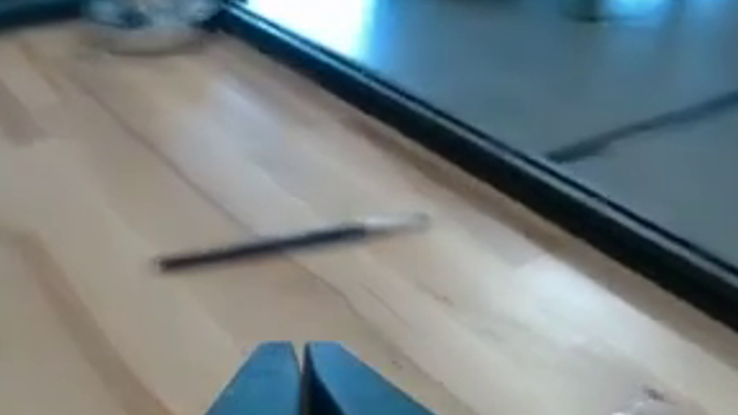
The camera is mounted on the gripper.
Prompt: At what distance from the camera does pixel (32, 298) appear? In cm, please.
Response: 35 centimeters.

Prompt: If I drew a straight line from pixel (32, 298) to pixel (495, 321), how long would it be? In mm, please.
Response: 204 millimeters.

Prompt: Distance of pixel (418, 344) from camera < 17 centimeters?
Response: No.

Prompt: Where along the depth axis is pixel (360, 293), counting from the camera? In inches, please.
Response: 15 inches.

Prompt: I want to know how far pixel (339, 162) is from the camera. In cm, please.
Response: 48 centimeters.

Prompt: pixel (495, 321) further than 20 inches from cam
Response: No.

